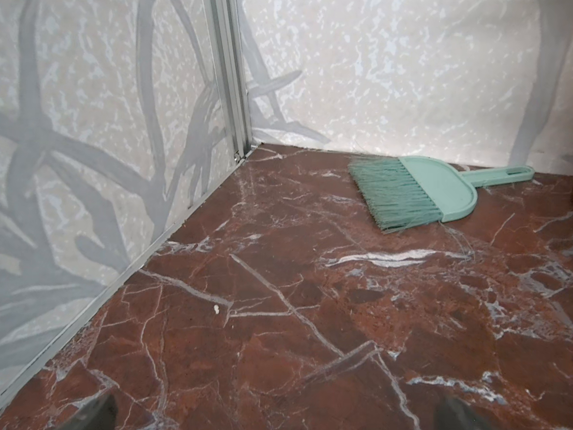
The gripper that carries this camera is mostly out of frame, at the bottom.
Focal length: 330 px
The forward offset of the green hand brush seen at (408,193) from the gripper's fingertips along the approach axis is 27.0 centimeters.
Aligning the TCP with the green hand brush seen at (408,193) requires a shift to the right.
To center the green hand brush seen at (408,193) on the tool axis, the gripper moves 14.8 centimeters right and 3.9 centimeters down.
